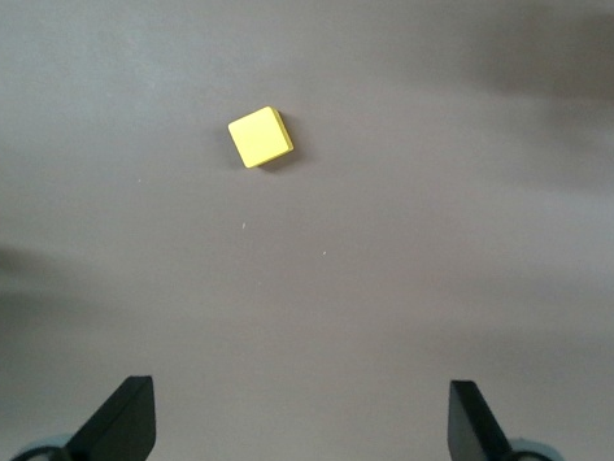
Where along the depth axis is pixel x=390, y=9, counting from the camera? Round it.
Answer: 53 centimetres.
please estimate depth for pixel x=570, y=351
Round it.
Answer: 57 centimetres.
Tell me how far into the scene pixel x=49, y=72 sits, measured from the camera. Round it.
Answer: 58 centimetres.
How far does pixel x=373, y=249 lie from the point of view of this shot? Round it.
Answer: 58 centimetres.
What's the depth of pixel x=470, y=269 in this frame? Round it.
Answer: 57 centimetres.
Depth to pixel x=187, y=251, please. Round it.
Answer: 60 centimetres.
